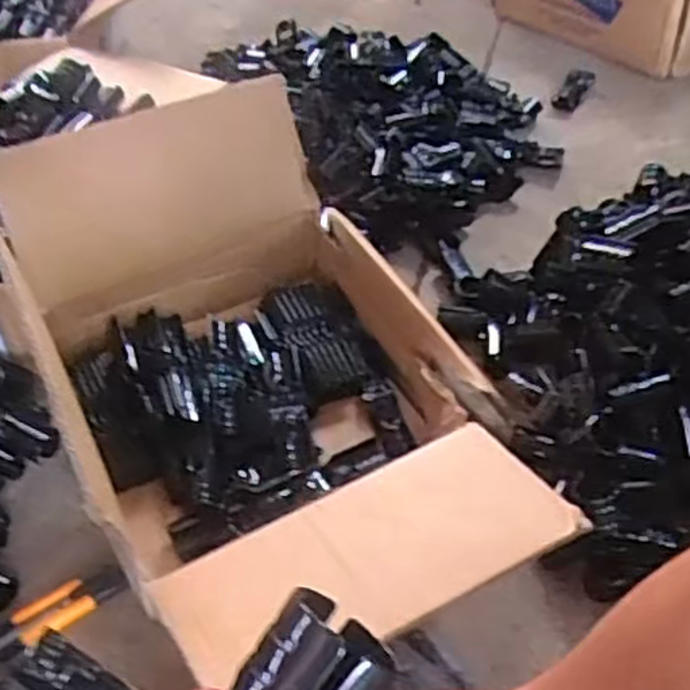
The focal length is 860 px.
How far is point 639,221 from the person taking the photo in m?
0.86

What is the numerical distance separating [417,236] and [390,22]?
26.63 inches

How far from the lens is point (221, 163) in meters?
0.82

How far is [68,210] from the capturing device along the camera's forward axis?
782mm

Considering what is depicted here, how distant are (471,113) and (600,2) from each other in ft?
0.96

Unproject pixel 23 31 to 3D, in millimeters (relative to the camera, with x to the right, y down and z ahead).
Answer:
(-500, -486, 1316)

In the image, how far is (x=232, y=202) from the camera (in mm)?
846

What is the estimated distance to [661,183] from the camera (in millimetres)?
991

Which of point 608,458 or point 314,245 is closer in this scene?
point 608,458

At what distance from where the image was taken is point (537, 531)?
25.06 inches

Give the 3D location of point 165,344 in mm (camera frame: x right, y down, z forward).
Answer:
(-176, 0, 825)

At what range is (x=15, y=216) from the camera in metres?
0.77

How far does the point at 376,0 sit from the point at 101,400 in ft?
3.53

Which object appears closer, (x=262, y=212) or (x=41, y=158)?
(x=41, y=158)

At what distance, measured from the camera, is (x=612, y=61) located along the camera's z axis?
4.337ft

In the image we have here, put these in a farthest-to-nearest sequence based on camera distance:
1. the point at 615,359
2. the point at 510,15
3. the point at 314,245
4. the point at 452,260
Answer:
the point at 510,15, the point at 452,260, the point at 314,245, the point at 615,359

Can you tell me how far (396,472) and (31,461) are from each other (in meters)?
0.37

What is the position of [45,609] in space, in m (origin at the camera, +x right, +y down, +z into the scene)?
(-0.268, 0.236, 0.736)

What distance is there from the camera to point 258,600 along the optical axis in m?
0.59

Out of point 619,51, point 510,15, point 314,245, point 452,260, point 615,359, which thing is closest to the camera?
point 615,359

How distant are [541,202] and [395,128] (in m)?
0.21

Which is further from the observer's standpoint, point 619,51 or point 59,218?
point 619,51

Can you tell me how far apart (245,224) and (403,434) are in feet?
0.85
